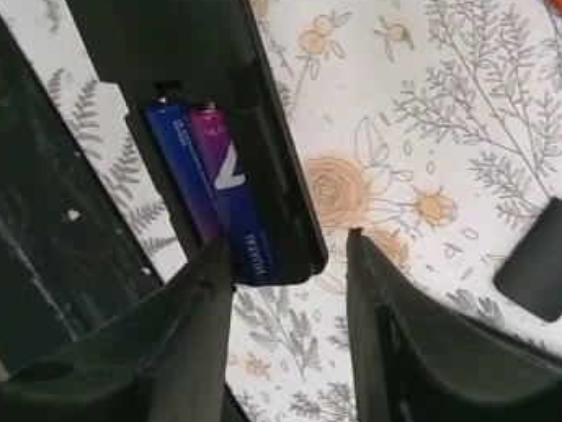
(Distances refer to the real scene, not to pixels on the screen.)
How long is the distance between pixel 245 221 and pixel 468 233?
0.698 feet

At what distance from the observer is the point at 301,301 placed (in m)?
0.355

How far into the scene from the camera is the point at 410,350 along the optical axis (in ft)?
0.274

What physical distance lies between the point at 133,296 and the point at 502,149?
220 mm

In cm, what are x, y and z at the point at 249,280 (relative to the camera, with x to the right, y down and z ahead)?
(-0.7, 1.6, 15.0)

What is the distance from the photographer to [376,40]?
0.310m

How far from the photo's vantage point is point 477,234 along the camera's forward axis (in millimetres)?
327

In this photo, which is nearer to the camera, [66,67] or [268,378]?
[66,67]

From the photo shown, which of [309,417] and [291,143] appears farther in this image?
[309,417]

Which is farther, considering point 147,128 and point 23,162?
point 23,162

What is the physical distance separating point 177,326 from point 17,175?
0.309 m

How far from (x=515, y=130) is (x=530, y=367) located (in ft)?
0.837

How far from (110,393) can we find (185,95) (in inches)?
3.08

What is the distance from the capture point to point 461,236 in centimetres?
32.9

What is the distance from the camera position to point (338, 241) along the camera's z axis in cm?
34.2

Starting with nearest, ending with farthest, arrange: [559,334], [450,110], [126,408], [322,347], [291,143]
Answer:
[126,408] < [291,143] < [450,110] < [559,334] < [322,347]

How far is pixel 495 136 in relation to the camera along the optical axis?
312mm

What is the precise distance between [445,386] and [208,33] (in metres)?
0.079

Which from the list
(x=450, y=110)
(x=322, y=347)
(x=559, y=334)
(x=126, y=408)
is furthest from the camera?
(x=322, y=347)

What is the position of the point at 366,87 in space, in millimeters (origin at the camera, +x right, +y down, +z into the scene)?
(43, -62, 317)

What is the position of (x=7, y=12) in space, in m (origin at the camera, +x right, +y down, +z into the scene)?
(-0.148, -0.107, 0.341)

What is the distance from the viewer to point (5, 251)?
382 mm

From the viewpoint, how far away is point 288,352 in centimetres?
36.5
